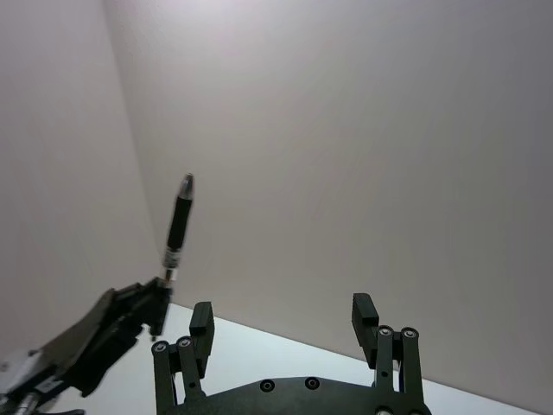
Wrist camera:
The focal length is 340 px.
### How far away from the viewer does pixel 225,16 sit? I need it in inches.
about 24.8in

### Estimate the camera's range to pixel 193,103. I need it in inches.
about 29.6in

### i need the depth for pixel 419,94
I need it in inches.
about 17.9in

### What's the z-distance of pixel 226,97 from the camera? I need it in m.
about 0.683m

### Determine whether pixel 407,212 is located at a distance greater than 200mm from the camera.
yep

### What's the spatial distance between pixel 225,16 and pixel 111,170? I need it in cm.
about 44.1cm

